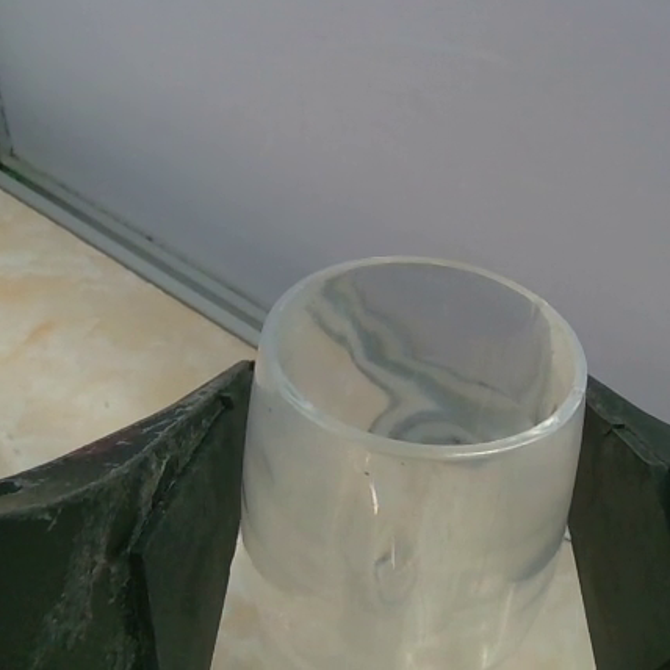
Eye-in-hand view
1. how far is the frosted cup at (417,415) off the gripper centerline, left or right (inches)?
Right: 0.1 inches
